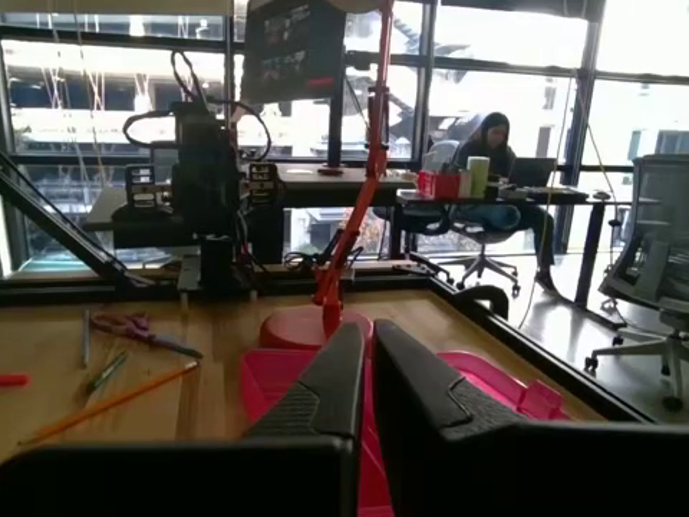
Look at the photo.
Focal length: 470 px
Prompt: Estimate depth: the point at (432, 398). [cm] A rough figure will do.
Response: 7 cm

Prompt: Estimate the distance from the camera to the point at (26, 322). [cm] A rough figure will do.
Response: 59 cm

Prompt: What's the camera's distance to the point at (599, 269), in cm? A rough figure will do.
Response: 328 cm

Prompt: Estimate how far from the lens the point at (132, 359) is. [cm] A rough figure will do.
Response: 51 cm

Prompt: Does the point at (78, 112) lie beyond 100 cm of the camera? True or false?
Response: true

